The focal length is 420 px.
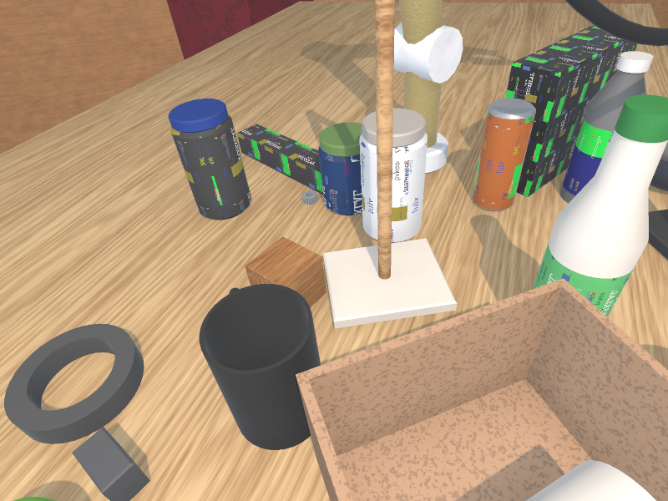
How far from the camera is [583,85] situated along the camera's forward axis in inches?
20.43

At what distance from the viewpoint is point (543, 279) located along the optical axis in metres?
0.345

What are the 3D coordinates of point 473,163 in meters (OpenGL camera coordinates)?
(0.217, 0.135, -0.654)

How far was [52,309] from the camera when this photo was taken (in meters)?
0.487

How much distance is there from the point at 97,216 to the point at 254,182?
235mm

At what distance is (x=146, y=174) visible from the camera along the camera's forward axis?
2.327 ft

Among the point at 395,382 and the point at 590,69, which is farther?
the point at 590,69

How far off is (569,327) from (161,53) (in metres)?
2.625

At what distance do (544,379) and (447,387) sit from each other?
0.086m

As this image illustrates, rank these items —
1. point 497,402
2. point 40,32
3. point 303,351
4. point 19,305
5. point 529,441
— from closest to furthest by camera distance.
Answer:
point 303,351 → point 529,441 → point 497,402 → point 19,305 → point 40,32

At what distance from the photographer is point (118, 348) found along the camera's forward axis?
15.99 inches

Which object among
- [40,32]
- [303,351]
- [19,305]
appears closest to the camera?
[303,351]

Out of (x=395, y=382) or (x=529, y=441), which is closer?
(x=395, y=382)

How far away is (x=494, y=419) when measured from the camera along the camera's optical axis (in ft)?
1.139

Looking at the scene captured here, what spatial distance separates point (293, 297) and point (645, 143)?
251 mm

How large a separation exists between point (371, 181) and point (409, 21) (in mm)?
214

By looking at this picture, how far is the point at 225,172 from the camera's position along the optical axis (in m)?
0.545

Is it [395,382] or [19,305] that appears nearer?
[395,382]

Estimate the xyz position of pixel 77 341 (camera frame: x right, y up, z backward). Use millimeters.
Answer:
(-255, -90, -419)

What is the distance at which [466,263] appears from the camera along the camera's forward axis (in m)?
0.490

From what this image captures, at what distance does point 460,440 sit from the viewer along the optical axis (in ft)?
1.104

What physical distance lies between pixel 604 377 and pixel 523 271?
203 millimetres

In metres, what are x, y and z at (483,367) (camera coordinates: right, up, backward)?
(0.117, -0.092, -0.330)
